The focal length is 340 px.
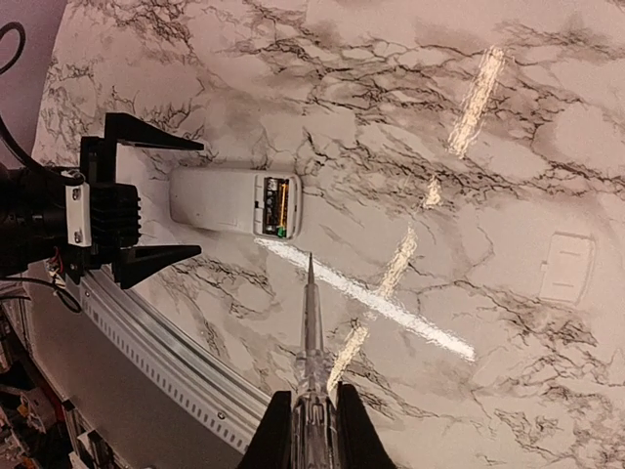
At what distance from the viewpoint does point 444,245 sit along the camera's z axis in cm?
22.6

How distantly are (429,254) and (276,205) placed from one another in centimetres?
12.0

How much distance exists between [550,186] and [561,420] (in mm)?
203

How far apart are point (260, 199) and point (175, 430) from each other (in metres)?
0.385

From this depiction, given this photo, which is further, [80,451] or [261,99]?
[80,451]

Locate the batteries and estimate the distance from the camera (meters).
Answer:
(275, 207), 0.259 meters

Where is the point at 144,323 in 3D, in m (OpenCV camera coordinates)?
(-0.205, 0.117, 0.386)

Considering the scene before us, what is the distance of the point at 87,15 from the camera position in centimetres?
35.3

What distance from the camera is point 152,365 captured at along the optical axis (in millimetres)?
398

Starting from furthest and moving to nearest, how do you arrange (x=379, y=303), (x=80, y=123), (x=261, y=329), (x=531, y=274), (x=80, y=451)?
(x=80, y=451) → (x=80, y=123) → (x=261, y=329) → (x=379, y=303) → (x=531, y=274)

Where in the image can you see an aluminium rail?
(157, 332)

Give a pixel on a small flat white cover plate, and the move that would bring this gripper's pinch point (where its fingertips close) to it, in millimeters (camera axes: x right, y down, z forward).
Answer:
(566, 267), offset (184, -26, 95)

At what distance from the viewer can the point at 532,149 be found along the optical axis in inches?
7.38

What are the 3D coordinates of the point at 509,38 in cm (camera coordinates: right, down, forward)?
(14.2, -13.4, 17.7)

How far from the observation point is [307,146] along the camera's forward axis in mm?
255

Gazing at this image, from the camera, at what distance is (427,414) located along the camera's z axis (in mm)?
252

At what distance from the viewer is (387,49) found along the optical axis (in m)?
0.215

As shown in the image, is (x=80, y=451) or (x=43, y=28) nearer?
(x=43, y=28)

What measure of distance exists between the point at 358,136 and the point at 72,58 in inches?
18.07

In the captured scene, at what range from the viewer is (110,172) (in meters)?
0.215
